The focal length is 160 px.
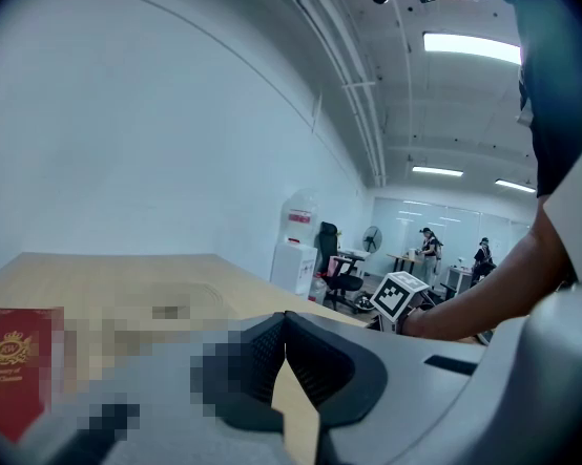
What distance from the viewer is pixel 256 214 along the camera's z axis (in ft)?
3.955

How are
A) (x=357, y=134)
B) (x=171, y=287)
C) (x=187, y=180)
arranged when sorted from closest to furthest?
(x=171, y=287)
(x=187, y=180)
(x=357, y=134)

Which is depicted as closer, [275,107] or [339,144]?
[275,107]

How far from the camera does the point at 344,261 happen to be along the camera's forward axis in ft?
5.990

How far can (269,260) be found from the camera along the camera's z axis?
1.422 meters

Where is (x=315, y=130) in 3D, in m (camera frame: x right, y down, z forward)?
(0.309, -1.221, 1.724)

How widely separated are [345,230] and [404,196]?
8.311ft

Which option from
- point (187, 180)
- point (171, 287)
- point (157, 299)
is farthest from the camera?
point (187, 180)

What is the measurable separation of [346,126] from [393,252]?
11.603ft

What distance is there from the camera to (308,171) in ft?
5.653

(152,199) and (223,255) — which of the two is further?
(223,255)

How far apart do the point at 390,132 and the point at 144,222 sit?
4815mm

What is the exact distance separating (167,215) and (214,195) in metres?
0.301

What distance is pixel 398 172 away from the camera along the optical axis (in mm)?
4192

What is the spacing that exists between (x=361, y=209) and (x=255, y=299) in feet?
15.166

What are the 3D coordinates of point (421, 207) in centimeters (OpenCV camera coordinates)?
(368.3, -71.7, 381.4)

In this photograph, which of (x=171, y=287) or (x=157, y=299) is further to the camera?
(x=171, y=287)

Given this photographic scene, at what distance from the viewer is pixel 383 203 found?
4448mm

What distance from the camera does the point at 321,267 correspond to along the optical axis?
209.6cm

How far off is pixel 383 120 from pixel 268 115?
2999 millimetres

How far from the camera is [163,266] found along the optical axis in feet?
1.802

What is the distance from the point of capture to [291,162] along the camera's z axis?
4.747 feet

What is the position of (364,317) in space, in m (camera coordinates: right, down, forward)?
(1.013, 1.156, 1.938)
